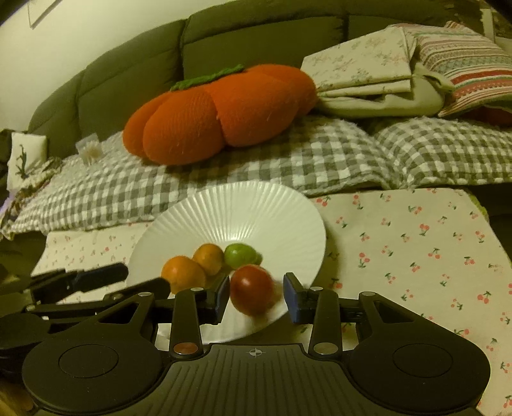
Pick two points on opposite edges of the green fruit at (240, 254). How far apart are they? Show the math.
Physical size ≈ 3.5 cm
Edge pixels: (223, 259), (257, 251)
Size in pixels = √((257 − 223)² + (259 − 251)²) = 35 px
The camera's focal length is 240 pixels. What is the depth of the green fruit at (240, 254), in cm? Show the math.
Distance = focal length × physical size ÷ size in pixels = 240 × 3.5 ÷ 35 = 24.0 cm
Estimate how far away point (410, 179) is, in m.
0.282
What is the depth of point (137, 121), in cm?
33.9
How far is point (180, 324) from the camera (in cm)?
6.9
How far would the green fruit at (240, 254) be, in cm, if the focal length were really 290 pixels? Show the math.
Distance = focal length × physical size ÷ size in pixels = 290 × 3.5 ÷ 35 = 29.0 cm
